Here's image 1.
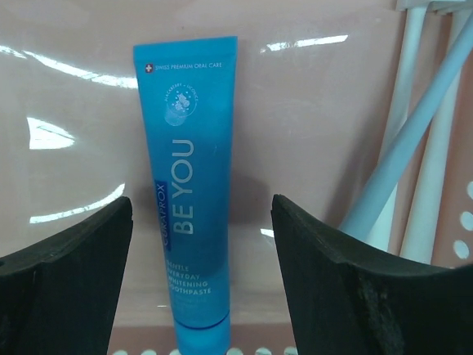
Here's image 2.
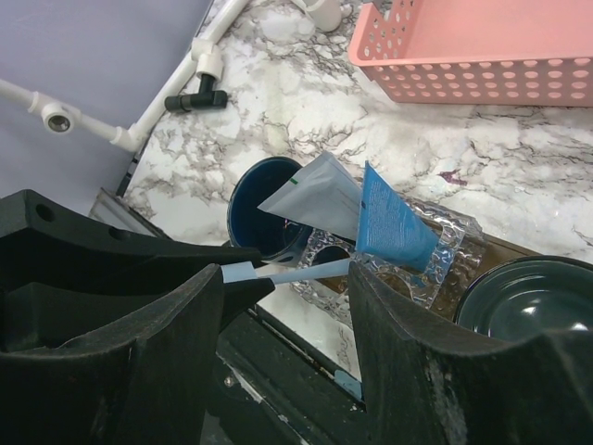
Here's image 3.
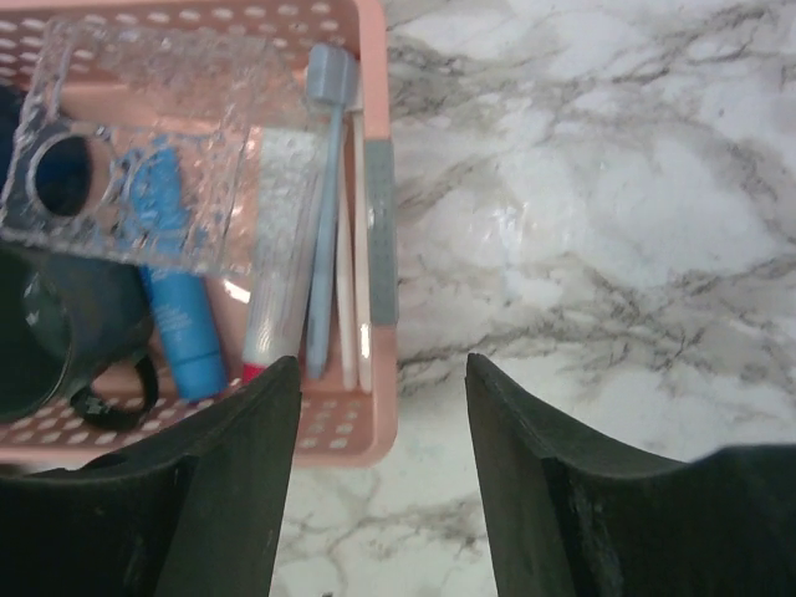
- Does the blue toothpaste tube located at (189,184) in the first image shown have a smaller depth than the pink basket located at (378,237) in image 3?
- yes
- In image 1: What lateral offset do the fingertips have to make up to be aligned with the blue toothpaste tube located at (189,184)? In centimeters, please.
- 0.4 cm to the left
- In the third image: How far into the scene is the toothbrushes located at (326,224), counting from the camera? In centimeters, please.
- around 27.8 cm
